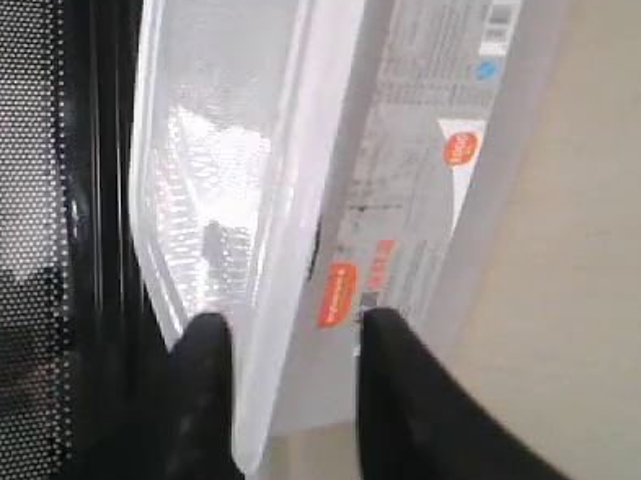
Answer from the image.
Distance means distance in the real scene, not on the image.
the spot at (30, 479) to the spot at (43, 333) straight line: 2 inches
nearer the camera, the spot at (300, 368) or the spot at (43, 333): the spot at (300, 368)
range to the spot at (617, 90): 7 inches
